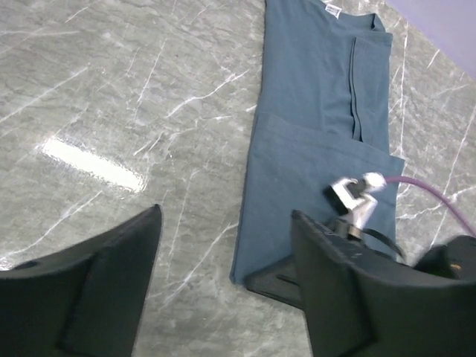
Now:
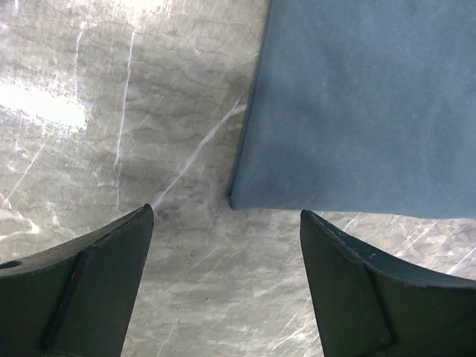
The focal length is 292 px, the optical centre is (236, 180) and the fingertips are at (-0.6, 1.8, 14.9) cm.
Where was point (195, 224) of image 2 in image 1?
[207, 294]
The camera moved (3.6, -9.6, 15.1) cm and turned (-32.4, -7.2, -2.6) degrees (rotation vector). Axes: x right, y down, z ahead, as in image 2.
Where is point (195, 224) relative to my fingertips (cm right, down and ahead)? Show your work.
In image 1: (207, 294)
Lens distortion: small
With the camera's turn undone = (207, 294) rotated by (32.4, 7.2, 2.6) degrees = (244, 122)
Parallax in y = 122 − 224 = -102 px
Pixels from centre = 122 − 180 = -58 px
Depth = (focal length × move down − pixels from centre × move ahead) ÷ parallax = (292 × (-9.6) − (-58) × 15.1) ÷ (-102) = (-2803.2 − (-875.8)) ÷ (-102) = -1927.4 ÷ (-102) = 18.9 cm
Right of the camera = (x − centre x) × depth ÷ focal length = (195 − 236) × 18.9 ÷ 292 = -2.7 cm
Down from the camera = (y − centre y) × depth ÷ focal length = (224 − 180) × 18.9 ÷ 292 = 2.8 cm
Offset = (right, down, depth) − fingertips = (-2.7, 2.8, 18.9) − (-0.6, 1.8, 14.9) = (-2.1, 1.0, 4.0) cm
Would the fingertips close on that exact spot? no
